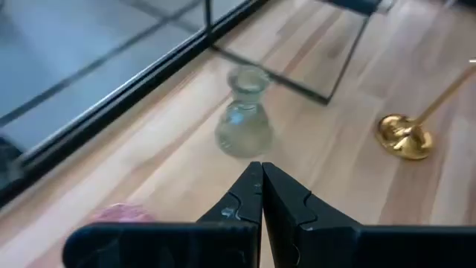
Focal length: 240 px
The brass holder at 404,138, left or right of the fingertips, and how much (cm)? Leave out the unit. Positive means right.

18.9

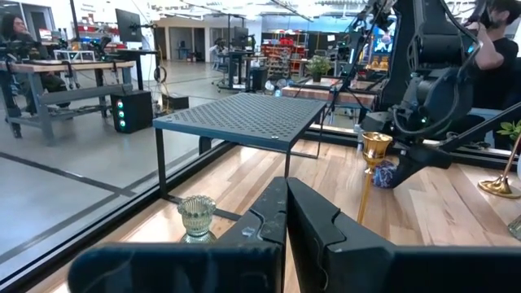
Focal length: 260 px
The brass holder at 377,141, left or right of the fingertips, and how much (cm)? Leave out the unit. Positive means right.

11.4

